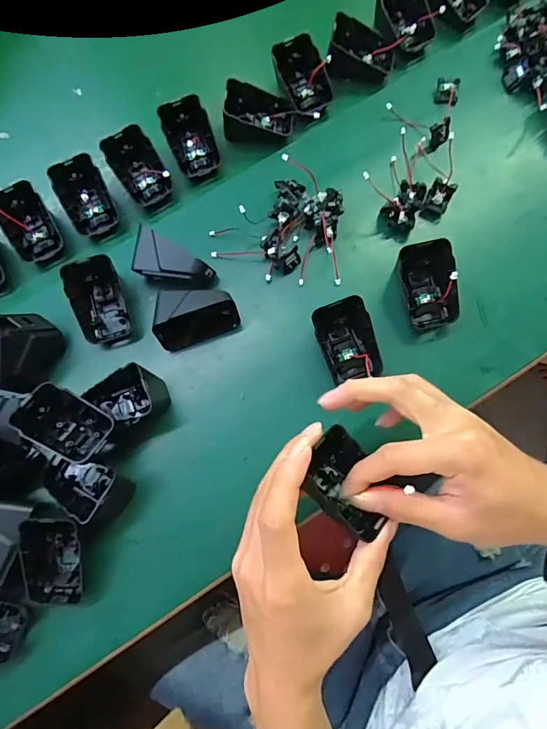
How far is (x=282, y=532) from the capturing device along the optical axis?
0.732ft

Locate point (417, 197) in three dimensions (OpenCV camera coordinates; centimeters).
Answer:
(12.9, -14.9, 38.6)

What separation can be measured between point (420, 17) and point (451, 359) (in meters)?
0.36

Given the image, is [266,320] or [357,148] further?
[357,148]

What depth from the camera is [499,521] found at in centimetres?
25.5

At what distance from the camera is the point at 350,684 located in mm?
401

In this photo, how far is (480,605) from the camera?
402 mm

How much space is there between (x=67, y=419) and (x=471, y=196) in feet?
1.34

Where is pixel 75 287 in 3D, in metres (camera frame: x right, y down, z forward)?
(-0.167, -0.065, 0.363)

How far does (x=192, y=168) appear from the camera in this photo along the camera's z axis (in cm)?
42.8

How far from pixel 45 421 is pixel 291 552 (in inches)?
8.77

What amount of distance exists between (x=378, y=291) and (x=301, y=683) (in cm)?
29.7

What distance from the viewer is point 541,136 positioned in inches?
16.72

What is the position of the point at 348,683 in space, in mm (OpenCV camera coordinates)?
(70, 297, 401)

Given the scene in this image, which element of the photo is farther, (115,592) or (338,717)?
(338,717)

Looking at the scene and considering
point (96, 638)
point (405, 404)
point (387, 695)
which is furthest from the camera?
point (387, 695)

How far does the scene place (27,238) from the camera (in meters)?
0.40

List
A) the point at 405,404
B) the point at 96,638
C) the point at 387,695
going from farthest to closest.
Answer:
the point at 387,695, the point at 96,638, the point at 405,404

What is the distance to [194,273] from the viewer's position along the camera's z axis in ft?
1.18

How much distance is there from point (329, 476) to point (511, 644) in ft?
0.74

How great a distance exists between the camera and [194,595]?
334 mm

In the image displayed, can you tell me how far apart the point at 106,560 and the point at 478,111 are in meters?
0.53
